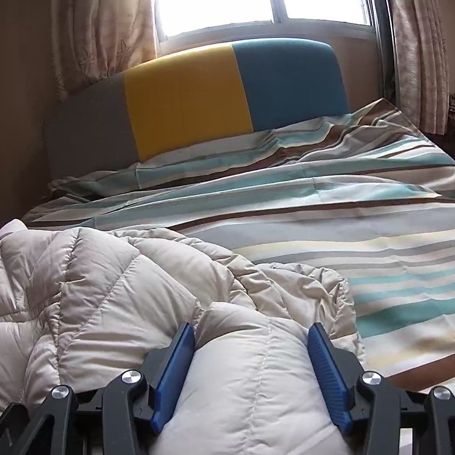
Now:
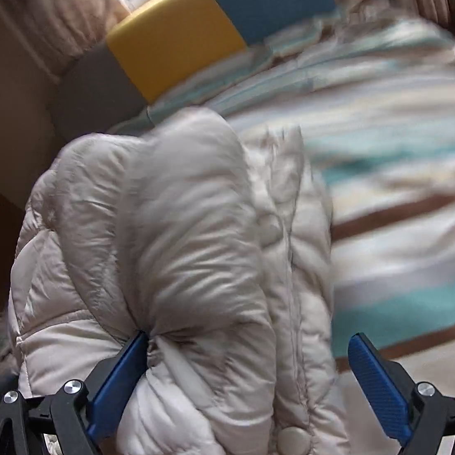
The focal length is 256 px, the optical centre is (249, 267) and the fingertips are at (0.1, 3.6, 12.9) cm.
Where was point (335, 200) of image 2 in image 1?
[367, 358]
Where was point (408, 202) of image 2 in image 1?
[436, 363]
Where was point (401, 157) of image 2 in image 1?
[428, 315]
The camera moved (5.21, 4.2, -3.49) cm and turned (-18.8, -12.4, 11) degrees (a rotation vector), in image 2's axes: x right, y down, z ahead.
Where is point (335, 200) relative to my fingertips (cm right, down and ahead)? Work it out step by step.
Match in image 1: (367, 358)
Lens distortion: too large to triangulate
Depth ≈ 17.4 cm
Right of the camera ≈ 6.2 cm
Down from the camera ≈ -4.9 cm
Offset = (right, down, depth) − fingertips = (6.2, -4.9, 17.4) − (0.1, 3.6, 12.9) = (6.1, -8.5, 4.5) cm
Between the fingers? no
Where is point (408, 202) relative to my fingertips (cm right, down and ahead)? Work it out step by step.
Match in image 1: (436, 363)
Lens distortion: too large to triangulate
Depth ≈ 14.5 cm
Right of the camera ≈ 10.7 cm
Down from the camera ≈ -4.4 cm
Offset = (right, down, depth) − fingertips = (10.7, -4.4, 14.5) − (0.1, 3.6, 12.9) = (10.6, -8.0, 1.6) cm
Between the fingers? no
